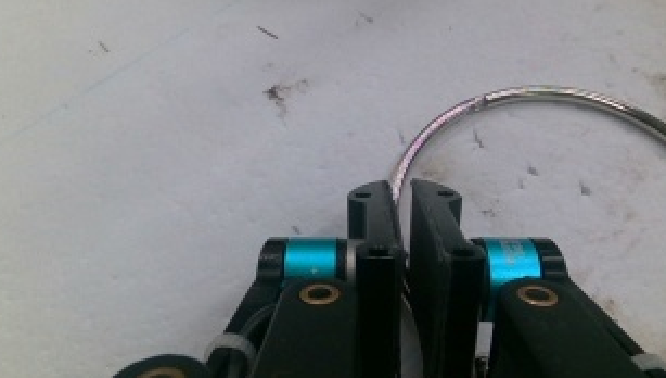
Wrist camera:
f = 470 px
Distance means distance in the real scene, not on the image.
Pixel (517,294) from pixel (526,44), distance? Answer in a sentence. The actual distance between pixel (517,294) and pixel (526,44) is close to 10.2 cm.
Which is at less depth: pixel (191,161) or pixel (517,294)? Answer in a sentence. Between pixel (191,161) and pixel (517,294), the one that comes first in depth is pixel (517,294).
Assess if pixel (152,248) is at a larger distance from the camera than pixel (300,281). Yes.
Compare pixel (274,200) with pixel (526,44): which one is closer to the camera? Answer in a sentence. Between pixel (274,200) and pixel (526,44), the one more in the foreground is pixel (274,200).
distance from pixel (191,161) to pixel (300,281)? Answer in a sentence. A string stretched from pixel (191,161) to pixel (300,281) would measure 6.7 cm.
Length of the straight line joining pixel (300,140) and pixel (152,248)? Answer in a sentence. Pixel (300,140) and pixel (152,248) sit about 4.7 cm from each other.
